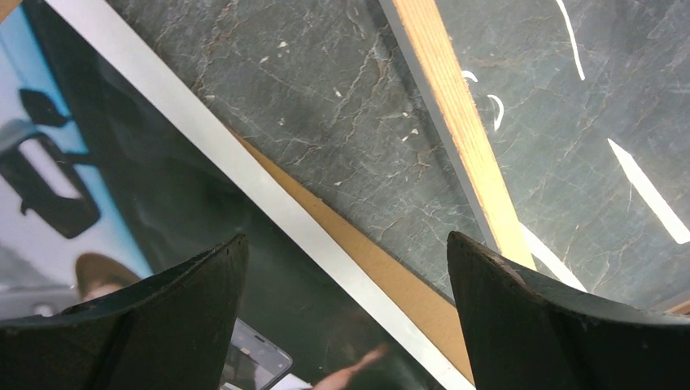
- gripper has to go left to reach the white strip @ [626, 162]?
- no
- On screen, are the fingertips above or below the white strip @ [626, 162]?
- below
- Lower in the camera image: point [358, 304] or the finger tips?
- point [358, 304]
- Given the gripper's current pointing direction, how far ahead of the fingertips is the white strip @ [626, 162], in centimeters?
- 6.2 cm
